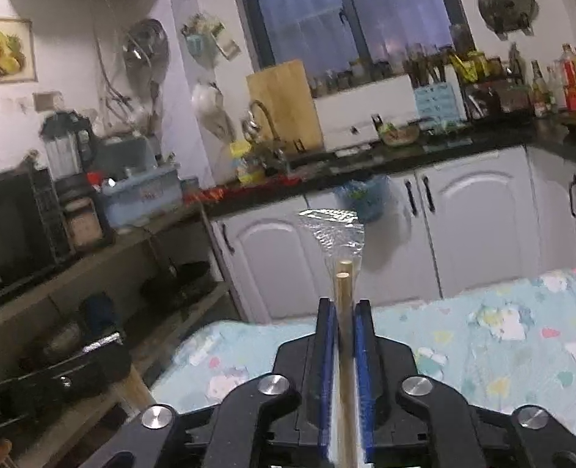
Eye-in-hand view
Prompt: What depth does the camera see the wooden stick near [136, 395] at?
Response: 6.6 inches.

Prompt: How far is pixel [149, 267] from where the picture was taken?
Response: 63.7 inches.

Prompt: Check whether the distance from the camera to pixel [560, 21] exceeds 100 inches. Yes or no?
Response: No.

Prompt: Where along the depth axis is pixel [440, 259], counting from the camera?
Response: 50.4 inches.

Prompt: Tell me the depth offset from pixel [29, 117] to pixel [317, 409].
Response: -41.7 inches.

